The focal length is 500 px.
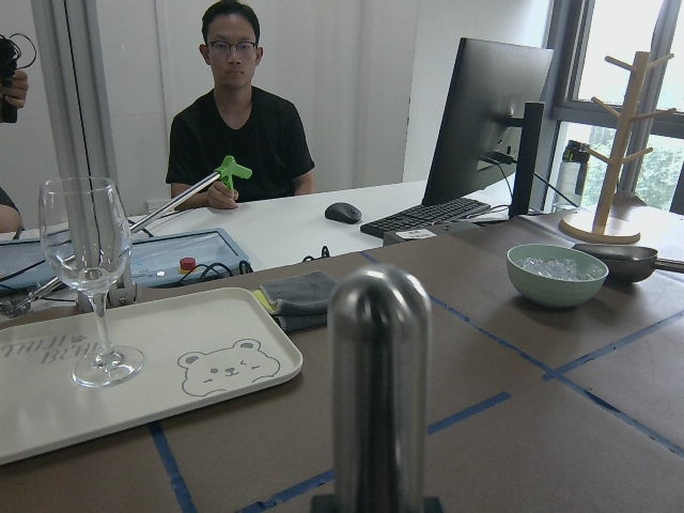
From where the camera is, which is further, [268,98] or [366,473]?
[268,98]

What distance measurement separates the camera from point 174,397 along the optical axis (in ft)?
1.585

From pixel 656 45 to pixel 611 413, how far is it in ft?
3.063

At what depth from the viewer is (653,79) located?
1092mm

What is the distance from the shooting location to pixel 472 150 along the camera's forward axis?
105.2 cm

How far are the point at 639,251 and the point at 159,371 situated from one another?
736 millimetres

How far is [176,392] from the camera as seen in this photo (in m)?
0.490

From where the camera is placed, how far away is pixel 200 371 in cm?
52.2

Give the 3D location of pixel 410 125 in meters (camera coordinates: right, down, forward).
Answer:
(0.325, -0.636, 2.361)

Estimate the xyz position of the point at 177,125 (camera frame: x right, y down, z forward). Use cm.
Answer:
(-55.3, -45.0, 167.0)

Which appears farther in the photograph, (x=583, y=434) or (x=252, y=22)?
(x=252, y=22)

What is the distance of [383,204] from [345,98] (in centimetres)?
131.3

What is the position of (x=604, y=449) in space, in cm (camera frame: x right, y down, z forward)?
(23.3, 16.9, 44.1)

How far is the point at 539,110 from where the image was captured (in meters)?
1.064

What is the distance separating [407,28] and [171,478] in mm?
2234

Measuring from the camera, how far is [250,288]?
2.322 ft

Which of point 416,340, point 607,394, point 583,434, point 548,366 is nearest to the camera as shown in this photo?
point 416,340

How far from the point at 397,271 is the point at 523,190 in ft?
3.615

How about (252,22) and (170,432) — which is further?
(252,22)

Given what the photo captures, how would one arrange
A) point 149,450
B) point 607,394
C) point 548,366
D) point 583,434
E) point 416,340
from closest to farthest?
point 416,340 → point 149,450 → point 583,434 → point 607,394 → point 548,366

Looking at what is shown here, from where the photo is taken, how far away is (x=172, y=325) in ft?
1.990

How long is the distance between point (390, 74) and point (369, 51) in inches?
7.16

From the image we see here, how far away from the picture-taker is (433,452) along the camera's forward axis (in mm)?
431
